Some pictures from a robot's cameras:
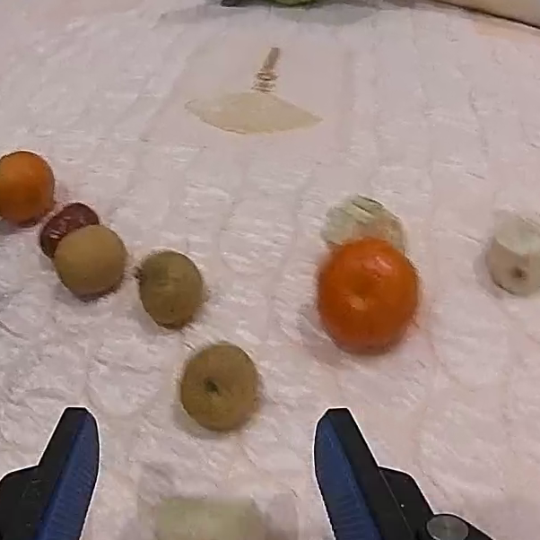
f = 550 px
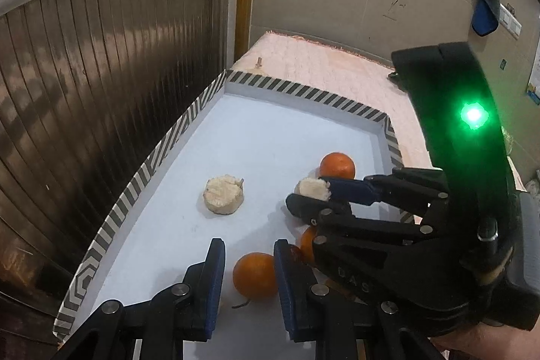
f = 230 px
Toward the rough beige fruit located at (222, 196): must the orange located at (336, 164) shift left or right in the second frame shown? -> left
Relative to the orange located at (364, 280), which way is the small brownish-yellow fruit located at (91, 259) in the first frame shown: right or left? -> left
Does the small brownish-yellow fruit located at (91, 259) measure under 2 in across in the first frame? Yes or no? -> yes
